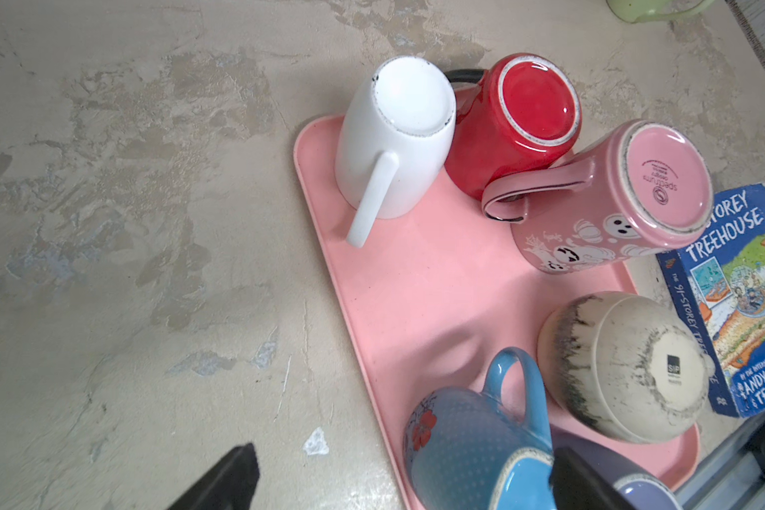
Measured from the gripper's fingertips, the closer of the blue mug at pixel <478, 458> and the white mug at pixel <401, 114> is the blue mug.
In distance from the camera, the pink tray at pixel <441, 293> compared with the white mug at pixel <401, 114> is farther.
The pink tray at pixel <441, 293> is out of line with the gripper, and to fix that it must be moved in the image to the left.
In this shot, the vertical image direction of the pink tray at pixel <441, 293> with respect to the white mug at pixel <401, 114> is down.
